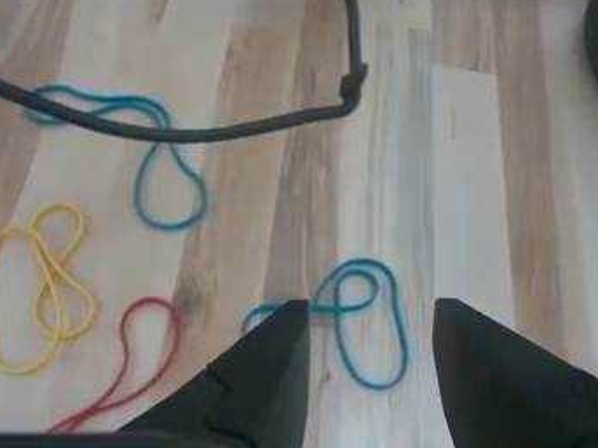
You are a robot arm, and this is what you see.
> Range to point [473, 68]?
roughly 14.4 inches
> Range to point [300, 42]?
roughly 14.2 inches
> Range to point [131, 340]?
roughly 10.5 inches
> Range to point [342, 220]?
roughly 12.1 inches
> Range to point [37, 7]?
roughly 13.8 inches
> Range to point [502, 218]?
roughly 12.5 inches
